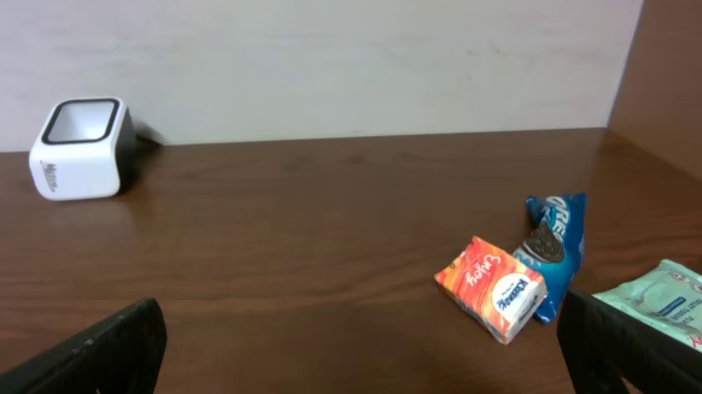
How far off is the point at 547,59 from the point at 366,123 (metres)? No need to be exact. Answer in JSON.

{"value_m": 0.30}

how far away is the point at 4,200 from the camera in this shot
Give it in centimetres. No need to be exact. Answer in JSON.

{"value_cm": 46}

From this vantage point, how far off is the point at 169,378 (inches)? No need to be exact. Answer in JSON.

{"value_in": 11}

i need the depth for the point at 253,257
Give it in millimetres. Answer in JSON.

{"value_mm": 380}

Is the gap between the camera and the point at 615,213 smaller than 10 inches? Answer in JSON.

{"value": false}

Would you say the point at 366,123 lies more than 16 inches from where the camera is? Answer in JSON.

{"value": true}

